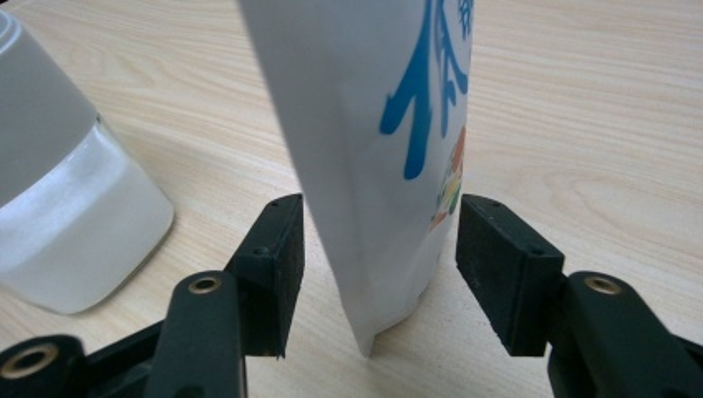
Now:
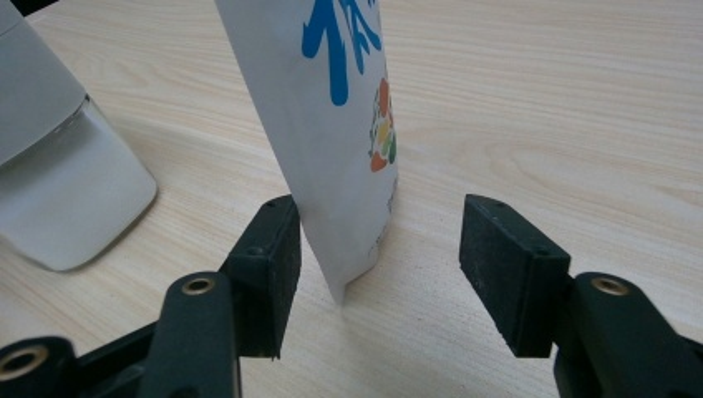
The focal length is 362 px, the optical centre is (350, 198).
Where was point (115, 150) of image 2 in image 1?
[130, 175]
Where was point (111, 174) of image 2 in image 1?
[126, 204]
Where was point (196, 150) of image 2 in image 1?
[215, 166]
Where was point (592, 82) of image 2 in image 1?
[656, 101]
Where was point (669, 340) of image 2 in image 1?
on the gripper
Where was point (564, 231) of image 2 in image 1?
[645, 283]
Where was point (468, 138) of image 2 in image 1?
[524, 164]
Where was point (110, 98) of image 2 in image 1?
[113, 99]
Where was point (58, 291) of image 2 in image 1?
hidden
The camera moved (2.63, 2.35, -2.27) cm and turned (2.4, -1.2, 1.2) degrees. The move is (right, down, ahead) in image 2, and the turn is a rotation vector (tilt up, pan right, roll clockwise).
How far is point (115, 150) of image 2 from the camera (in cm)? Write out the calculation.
Same point in image 1: (130, 175)
Lens distortion: small
Corrected for the turn = (130, 175) rotated by (-2.4, 1.2, -1.2) degrees = (140, 195)
Parallax in y = 195 - 150 = 45 px
Pixels from centre = 195 - 198 = -3 px
Depth = (focal length * move down - pixels from centre * move ahead) / parallax = (362 * 2.35 - (-3) * (-2.27)) / 45 = (850.7 - 6.81) / 45 = 843.89 / 45 = 18.8 cm
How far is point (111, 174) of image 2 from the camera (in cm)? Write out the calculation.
Same point in image 1: (126, 204)
Lens distortion: small
Corrected for the turn = (126, 204) rotated by (-2.4, 1.2, -1.2) degrees = (136, 224)
Parallax in y = 224 - 174 = 50 px
Pixels from centre = 224 - 198 = 26 px
Depth = (focal length * move down - pixels from centre * move ahead) / parallax = (362 * 2.35 - 26 * (-2.27)) / 50 = (850.7 - (-59.02)) / 50 = 909.72 / 50 = 18.2 cm
